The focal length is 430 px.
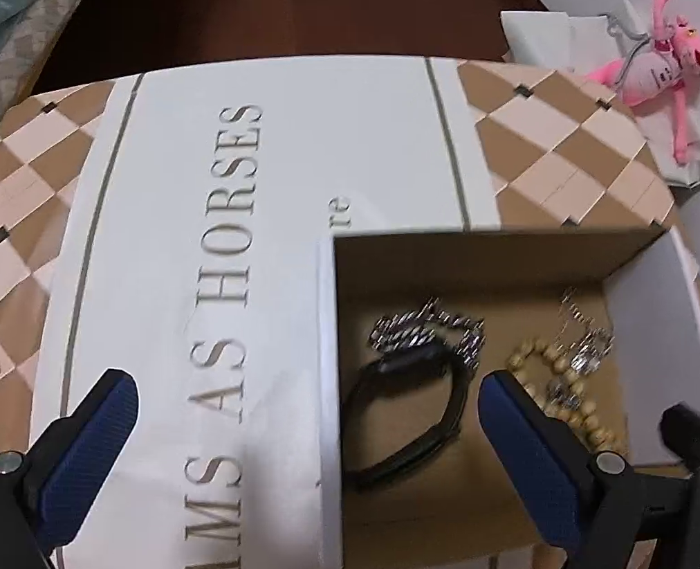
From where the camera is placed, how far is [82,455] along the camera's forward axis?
0.073m

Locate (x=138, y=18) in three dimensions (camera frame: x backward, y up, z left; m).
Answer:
(-0.962, 0.786, 0.612)

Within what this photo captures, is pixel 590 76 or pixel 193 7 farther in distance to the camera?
pixel 193 7

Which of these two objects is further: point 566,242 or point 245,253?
point 245,253

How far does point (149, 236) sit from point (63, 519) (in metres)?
0.193

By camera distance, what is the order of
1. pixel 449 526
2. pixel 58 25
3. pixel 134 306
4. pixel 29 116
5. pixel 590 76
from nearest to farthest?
pixel 449 526 → pixel 134 306 → pixel 29 116 → pixel 58 25 → pixel 590 76

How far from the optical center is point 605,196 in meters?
0.259

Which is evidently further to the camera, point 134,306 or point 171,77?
point 171,77

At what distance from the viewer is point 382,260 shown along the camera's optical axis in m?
0.179

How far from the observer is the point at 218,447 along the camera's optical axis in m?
0.190

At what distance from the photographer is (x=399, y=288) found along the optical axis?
0.207 metres

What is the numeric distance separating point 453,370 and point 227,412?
4.33 inches

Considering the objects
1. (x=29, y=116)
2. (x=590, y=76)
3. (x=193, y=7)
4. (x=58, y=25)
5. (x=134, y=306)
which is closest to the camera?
(x=134, y=306)

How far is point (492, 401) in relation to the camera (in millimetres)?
108

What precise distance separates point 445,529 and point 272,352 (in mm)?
120

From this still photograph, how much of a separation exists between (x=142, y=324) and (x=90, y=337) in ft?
0.109

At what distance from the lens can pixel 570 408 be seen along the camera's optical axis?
0.197m

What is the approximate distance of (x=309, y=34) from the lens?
0.951 meters

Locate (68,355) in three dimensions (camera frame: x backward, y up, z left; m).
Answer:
(-0.197, -0.043, 0.155)

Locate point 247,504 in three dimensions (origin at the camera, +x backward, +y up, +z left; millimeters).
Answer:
(-181, -107, 46)

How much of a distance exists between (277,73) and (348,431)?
0.806 ft

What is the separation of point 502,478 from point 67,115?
1.254ft

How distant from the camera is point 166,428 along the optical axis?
0.190 m
